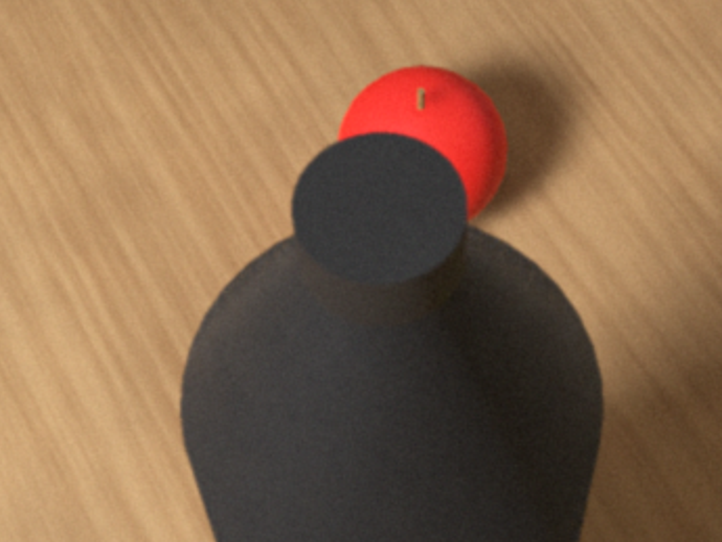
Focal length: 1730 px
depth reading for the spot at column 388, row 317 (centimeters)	30
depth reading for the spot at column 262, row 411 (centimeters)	33
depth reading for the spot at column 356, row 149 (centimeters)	30
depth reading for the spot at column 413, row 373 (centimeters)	31
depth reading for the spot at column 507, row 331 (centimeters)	32
